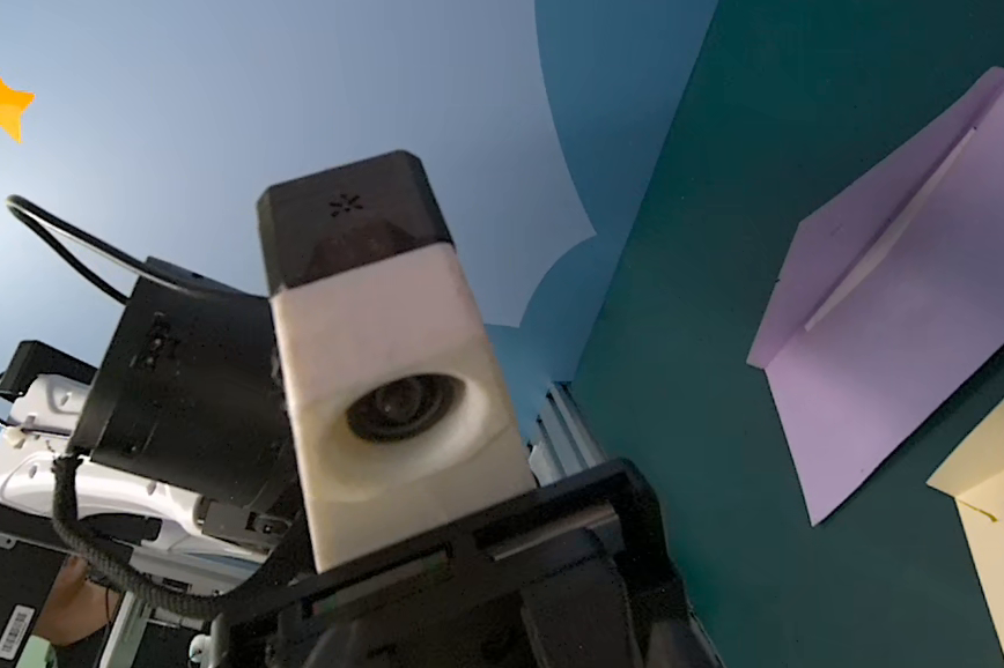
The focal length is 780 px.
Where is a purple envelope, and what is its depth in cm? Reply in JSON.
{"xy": [927, 262], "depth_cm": 40.6}
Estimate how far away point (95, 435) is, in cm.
22.1
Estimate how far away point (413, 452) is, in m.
0.134
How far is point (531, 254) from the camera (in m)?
0.794
